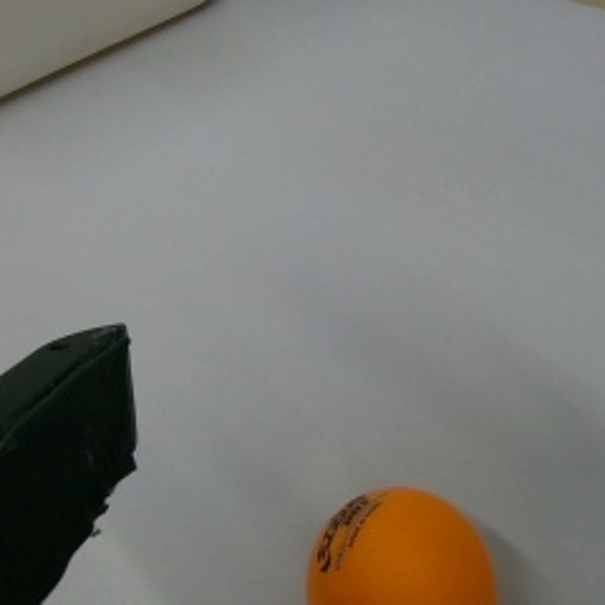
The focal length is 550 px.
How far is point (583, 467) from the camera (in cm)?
14.9
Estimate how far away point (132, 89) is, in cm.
29.1
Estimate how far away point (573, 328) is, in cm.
17.7
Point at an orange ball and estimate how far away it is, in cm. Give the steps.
Position in the image: (399, 550)
Edges: (316, 545), (482, 545)
Apparent size = 482 − 316 = 166 px
Actual size ≈ 3.4 cm
Depth = focal length × actual size ÷ apparent size = 550 × 3.4 ÷ 166 = 11.3 cm
